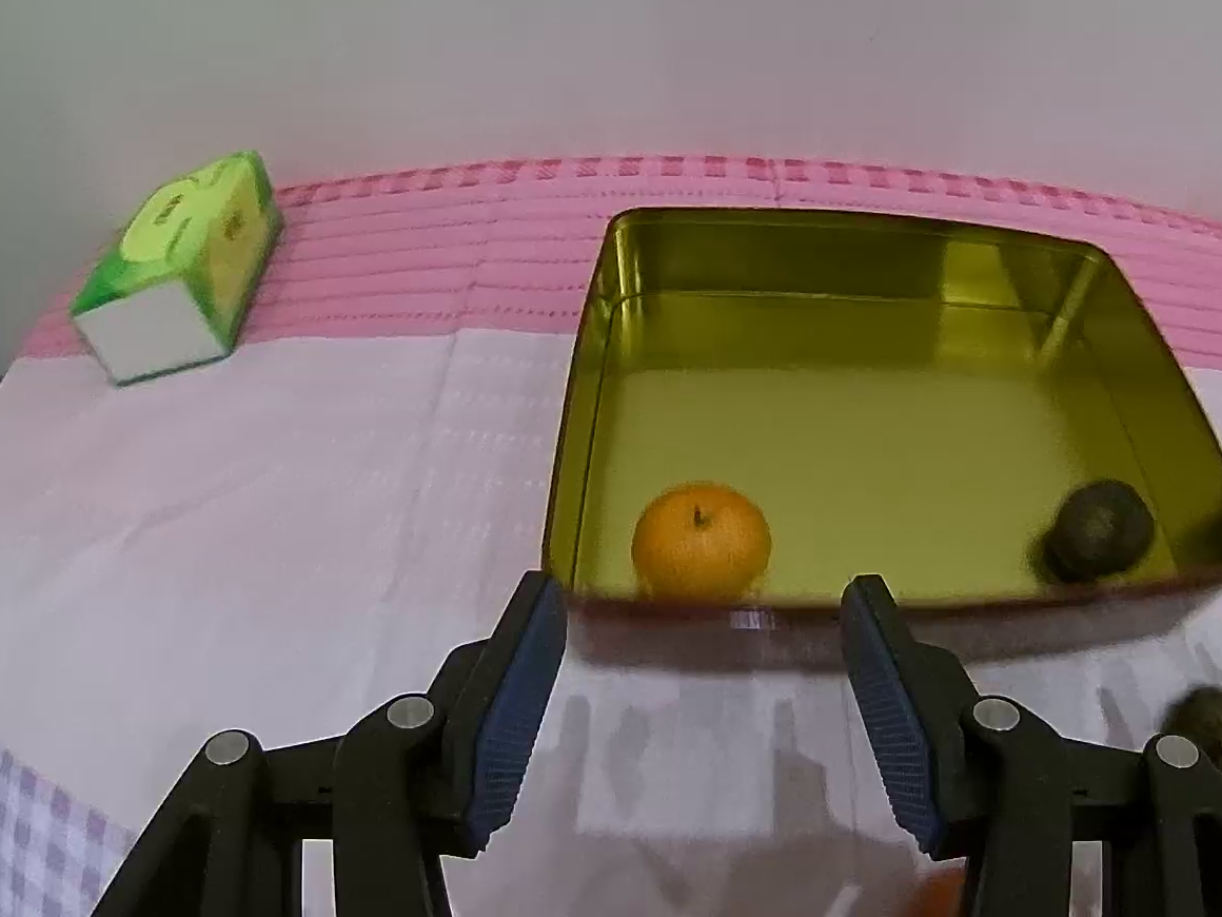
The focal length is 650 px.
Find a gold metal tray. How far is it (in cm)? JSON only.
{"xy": [866, 253], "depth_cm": 27.6}
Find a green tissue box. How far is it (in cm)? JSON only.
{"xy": [181, 269], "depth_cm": 23.7}
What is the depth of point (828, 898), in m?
0.142
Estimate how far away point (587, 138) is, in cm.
37.4
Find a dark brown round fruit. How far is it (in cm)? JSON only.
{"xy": [1098, 532], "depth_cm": 19.1}
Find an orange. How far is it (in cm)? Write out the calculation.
Location: (700, 540)
Edges: (630, 539), (772, 546)
Apparent span = √((772 − 630)² + (546 − 539)²) = 142 px
True span ≈ 4.2 cm
Distance = focal length × true span / apparent span = 650 × 4.2 / 142 = 19.2 cm
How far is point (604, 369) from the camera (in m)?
0.261
